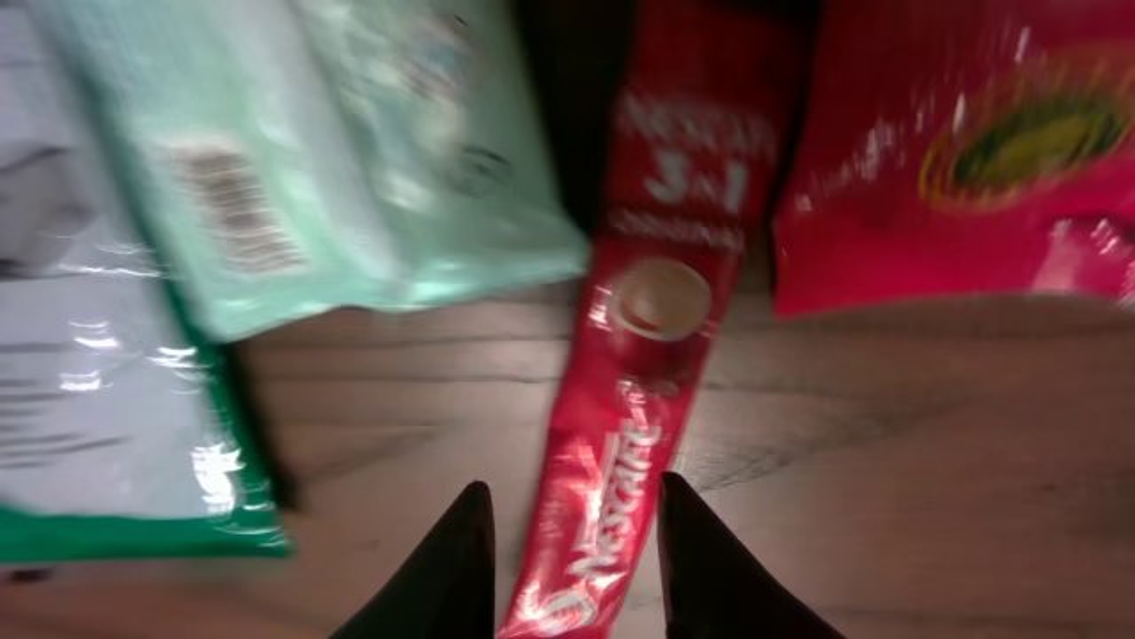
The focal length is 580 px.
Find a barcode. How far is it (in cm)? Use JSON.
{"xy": [215, 167], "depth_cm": 9.9}
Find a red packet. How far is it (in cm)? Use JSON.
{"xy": [719, 61], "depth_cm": 9.3}
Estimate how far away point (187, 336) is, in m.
0.123
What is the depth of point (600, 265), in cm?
10.8
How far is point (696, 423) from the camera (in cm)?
13.0
